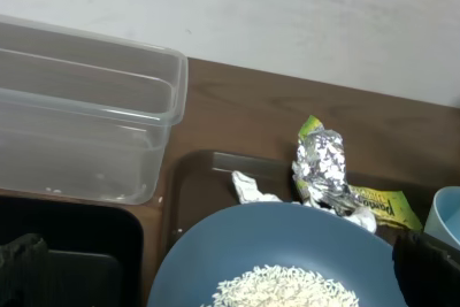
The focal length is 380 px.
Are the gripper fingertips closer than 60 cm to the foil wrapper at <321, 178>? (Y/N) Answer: Y
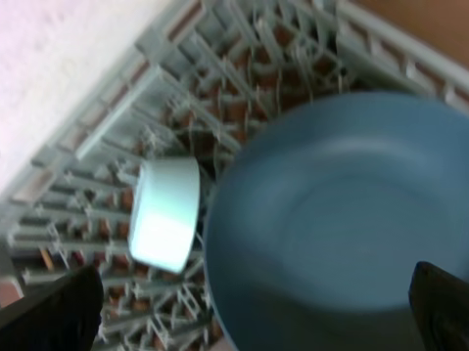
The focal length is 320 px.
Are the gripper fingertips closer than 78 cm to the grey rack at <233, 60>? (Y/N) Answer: Y
